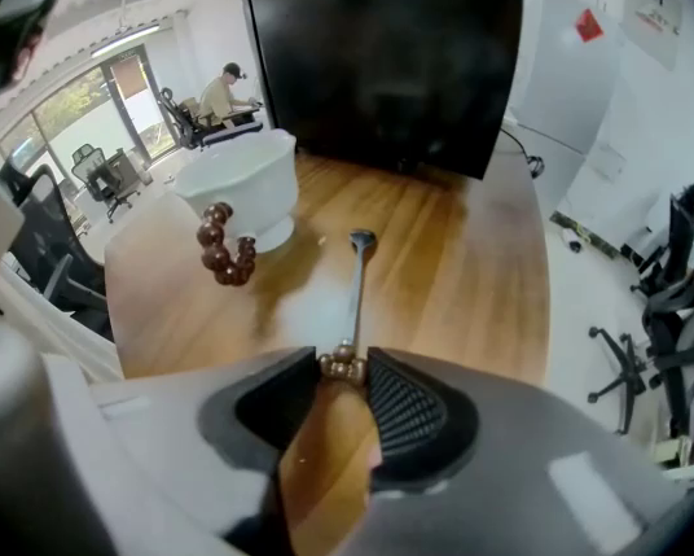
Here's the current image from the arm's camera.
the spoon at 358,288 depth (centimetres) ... 15.1
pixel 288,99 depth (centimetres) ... 22.7
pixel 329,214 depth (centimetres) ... 20.7
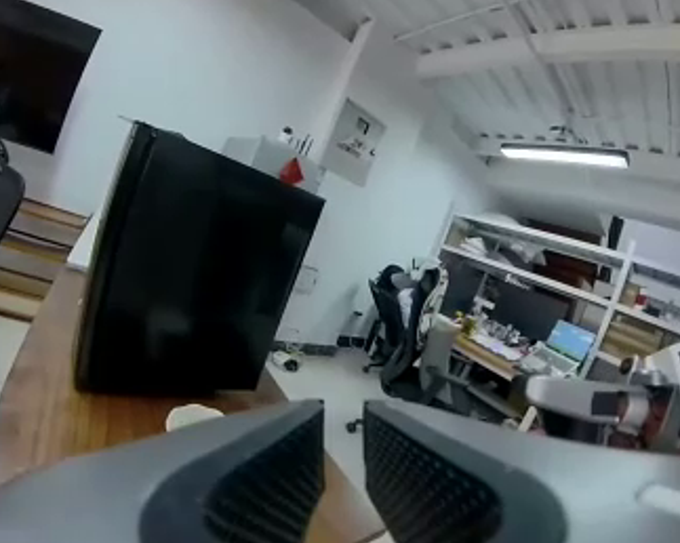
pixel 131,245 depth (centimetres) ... 44.5
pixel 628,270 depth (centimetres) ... 207.4
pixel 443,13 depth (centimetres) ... 182.6
